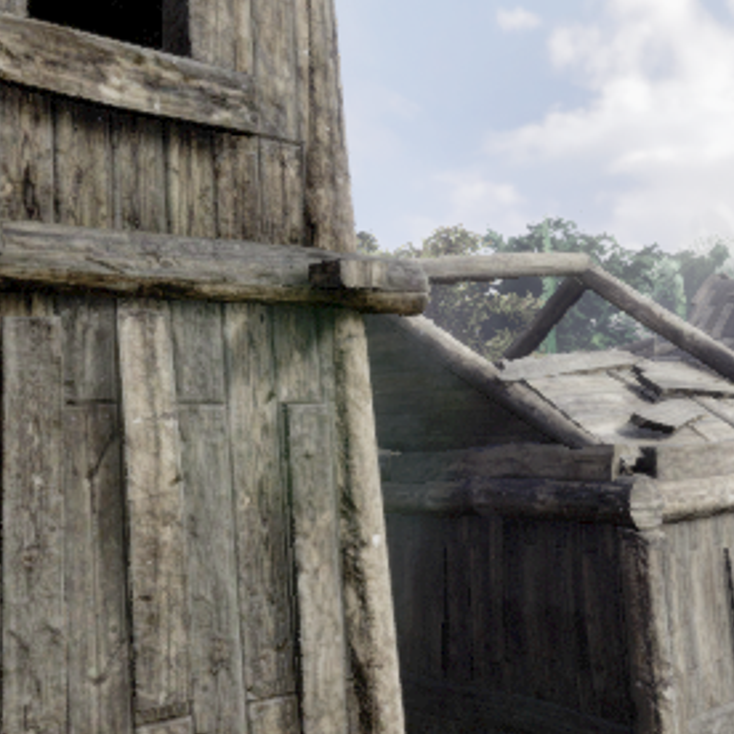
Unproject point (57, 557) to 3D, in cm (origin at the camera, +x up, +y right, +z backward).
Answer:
(-73, -119, -376)

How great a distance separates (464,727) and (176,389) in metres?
8.41

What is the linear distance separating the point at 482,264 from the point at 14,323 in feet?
35.6

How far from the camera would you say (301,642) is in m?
4.23

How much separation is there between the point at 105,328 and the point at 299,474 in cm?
111

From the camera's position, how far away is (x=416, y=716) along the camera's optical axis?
38.6 ft

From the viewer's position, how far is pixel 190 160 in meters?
4.27

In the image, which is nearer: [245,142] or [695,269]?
[245,142]

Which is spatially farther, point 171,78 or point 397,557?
point 397,557

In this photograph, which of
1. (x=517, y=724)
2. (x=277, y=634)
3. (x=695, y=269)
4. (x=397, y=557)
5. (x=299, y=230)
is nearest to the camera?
(x=277, y=634)

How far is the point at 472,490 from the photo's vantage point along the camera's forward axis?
10887 mm

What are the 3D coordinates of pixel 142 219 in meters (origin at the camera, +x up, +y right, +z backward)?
(0.71, -1.01, -4.15)

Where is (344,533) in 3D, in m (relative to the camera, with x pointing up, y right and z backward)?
(-0.81, -0.07, -4.44)

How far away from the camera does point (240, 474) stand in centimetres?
421

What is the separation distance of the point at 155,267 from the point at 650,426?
290 inches

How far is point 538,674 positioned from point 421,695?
7.17ft

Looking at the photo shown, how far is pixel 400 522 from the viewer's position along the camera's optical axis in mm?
12390

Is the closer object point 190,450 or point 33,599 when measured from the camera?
point 33,599

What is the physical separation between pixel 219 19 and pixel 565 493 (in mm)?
6888

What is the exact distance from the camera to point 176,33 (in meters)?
4.42

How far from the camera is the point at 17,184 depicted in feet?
12.8

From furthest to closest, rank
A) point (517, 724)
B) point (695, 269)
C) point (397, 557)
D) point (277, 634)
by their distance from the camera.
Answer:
point (695, 269) > point (397, 557) > point (517, 724) > point (277, 634)

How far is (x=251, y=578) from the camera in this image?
165 inches
